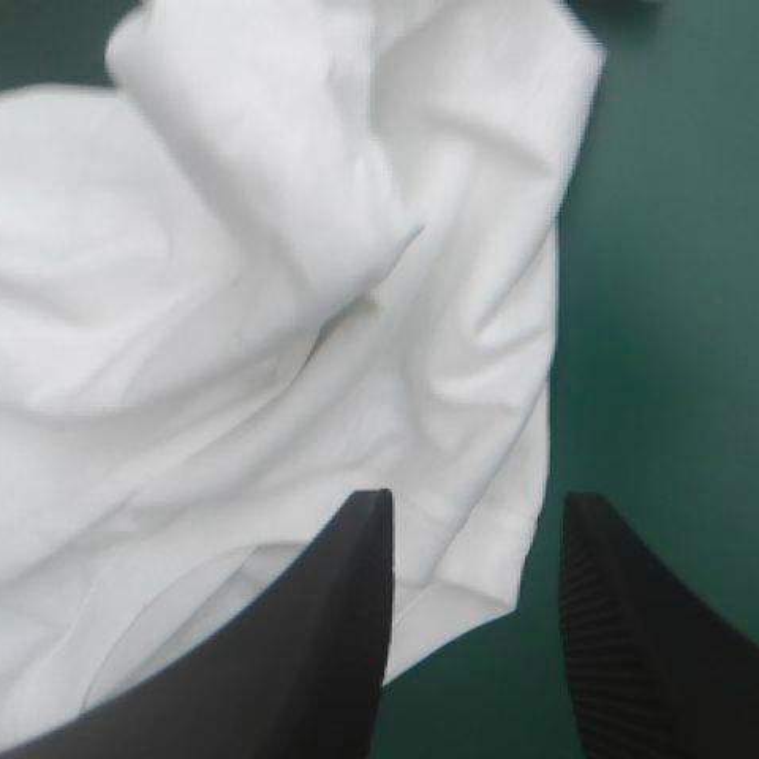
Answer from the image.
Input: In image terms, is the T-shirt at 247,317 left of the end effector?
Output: yes
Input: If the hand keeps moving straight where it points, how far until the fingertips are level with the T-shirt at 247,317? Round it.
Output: 0.11m
